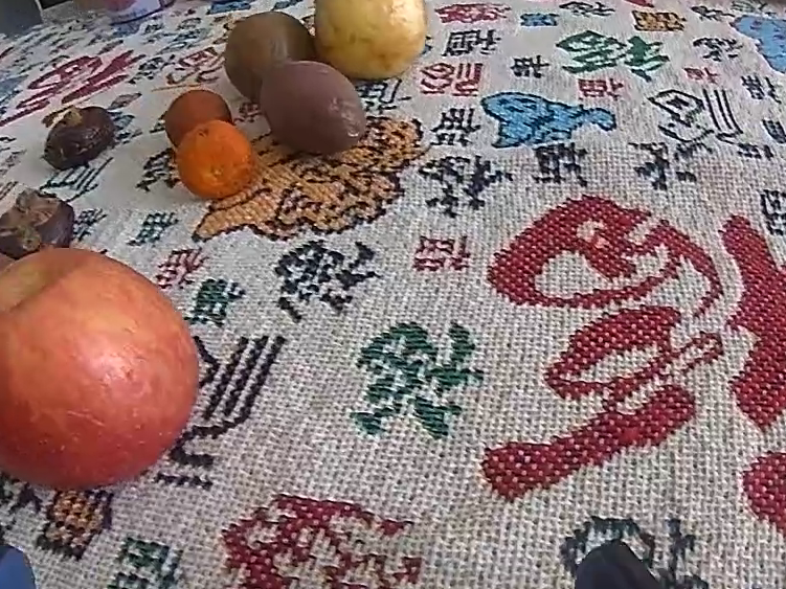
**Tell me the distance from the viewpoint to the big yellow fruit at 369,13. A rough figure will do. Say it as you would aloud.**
ten inches

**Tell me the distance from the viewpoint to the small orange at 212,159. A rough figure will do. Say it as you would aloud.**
ten inches

